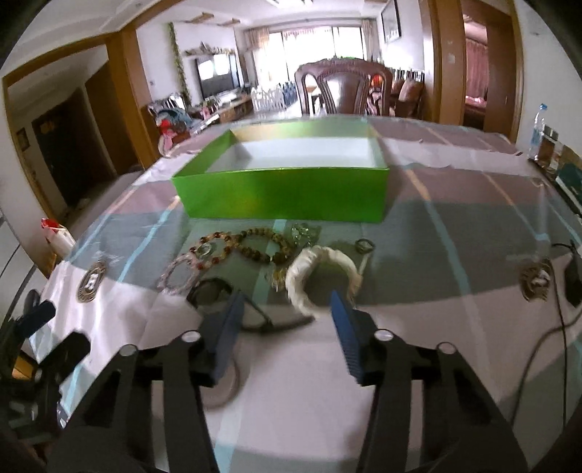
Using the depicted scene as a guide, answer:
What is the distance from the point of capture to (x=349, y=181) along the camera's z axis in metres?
0.225

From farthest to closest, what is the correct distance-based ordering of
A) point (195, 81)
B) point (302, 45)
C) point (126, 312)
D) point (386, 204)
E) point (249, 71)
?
point (249, 71) > point (302, 45) > point (195, 81) > point (386, 204) > point (126, 312)

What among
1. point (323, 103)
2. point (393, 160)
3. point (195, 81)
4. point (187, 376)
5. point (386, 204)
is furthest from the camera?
point (195, 81)

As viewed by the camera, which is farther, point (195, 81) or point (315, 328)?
point (195, 81)

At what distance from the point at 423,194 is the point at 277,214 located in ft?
0.721

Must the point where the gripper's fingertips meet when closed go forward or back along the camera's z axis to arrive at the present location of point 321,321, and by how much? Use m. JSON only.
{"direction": "forward", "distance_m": 0.052}

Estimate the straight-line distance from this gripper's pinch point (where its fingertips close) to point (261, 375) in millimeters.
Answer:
79

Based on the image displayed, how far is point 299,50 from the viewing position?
4126mm

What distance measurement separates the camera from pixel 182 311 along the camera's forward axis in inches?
7.95

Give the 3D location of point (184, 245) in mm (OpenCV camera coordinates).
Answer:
(-137, 11, 276)

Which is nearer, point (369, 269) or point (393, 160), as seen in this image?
point (369, 269)

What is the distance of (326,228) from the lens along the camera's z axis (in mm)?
263

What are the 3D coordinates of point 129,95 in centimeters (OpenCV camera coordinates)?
(-216.4, -192.4, 201.7)

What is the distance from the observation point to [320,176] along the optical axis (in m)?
0.229

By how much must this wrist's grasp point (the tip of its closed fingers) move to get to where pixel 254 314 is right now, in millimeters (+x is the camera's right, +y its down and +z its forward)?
(-31, 34, 64)

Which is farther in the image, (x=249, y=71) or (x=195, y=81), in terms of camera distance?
(x=249, y=71)

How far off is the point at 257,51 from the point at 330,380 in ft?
20.984

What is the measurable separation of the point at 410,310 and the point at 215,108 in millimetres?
4173

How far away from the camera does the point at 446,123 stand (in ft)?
5.096

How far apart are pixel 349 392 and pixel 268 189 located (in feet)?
0.720

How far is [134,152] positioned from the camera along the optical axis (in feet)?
9.223

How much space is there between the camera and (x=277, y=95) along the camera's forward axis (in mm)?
4097

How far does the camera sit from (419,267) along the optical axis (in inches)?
7.98

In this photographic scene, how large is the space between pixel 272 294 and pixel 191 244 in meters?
0.138

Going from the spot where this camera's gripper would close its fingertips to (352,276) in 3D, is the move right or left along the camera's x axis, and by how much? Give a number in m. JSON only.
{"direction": "right", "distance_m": 0.056}

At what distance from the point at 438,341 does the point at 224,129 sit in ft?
2.571

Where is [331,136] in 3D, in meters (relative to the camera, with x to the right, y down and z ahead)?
(0.081, -0.184, 0.379)
